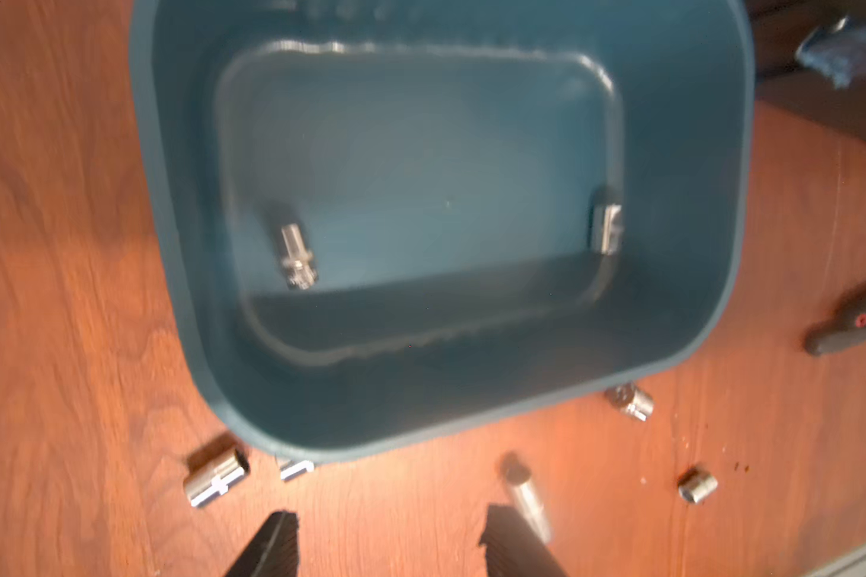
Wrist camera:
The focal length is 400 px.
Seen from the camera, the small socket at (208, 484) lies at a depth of 179 mm.
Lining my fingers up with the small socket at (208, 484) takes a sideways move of 85 mm left.
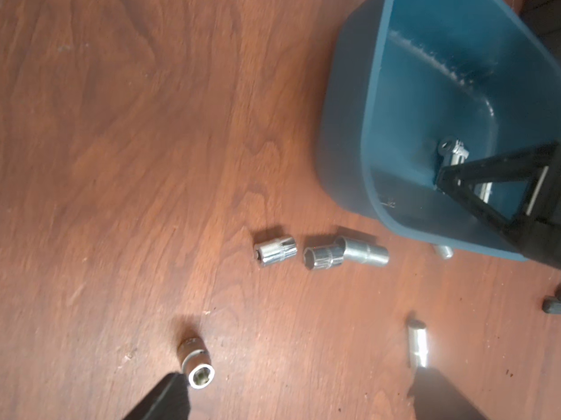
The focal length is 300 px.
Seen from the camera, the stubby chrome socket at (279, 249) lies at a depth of 197 mm.
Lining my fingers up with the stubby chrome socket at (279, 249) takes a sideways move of 17 mm left.
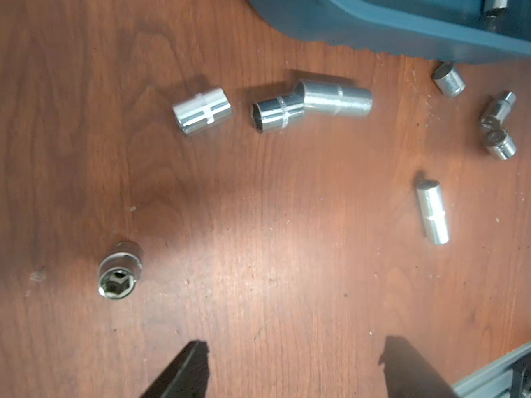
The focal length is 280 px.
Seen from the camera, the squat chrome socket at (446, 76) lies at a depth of 205 mm.
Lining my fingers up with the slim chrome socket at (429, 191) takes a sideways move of 100 mm right.
